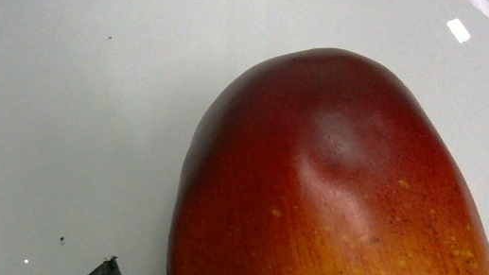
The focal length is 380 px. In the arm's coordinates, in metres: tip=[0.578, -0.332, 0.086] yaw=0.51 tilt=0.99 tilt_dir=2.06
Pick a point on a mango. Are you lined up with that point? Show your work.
Mango: at (336, 255)
Where the gripper would land if lowered straight down: (273, 263)
Offset right in the picture ≈ 0.006 m
Offset up in the picture ≈ -0.008 m (measured parallel to the ground, though from here the point appears above the landing spot)
Picture right, in the arm's axes = (cos(yaw), sin(yaw)) = (cos(0.51), sin(0.51)) = (0.873, 0.488)
Picture up, in the arm's axes = (-sin(yaw), cos(yaw)) = (-0.488, 0.873)
Move = offset right · picture right + offset up · picture up = 0.006 · (0.873, 0.488) + (-0.008) · (-0.488, 0.873) = (0.009, -0.004) m
Target = tip + move = (0.578, -0.332) + (0.009, -0.004) = (0.587, -0.336) m
Distance to move = √(0.009² + (-0.004)²) = 0.010 m
Lined up (within 0.02 m)? 0.010 < 0.02, so yes
